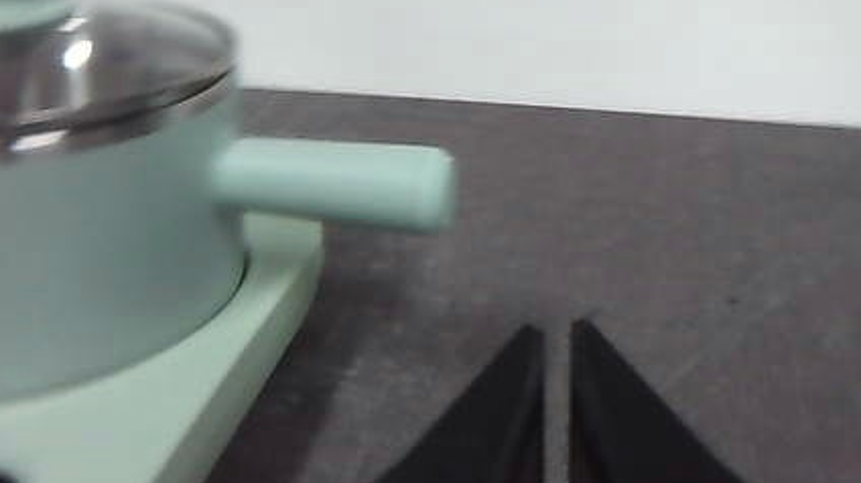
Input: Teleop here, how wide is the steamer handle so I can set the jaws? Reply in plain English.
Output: Roughly 1.1 inches.
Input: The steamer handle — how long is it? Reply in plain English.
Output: It's 3.3 inches long.
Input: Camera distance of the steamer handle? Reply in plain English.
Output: About 12.5 inches.
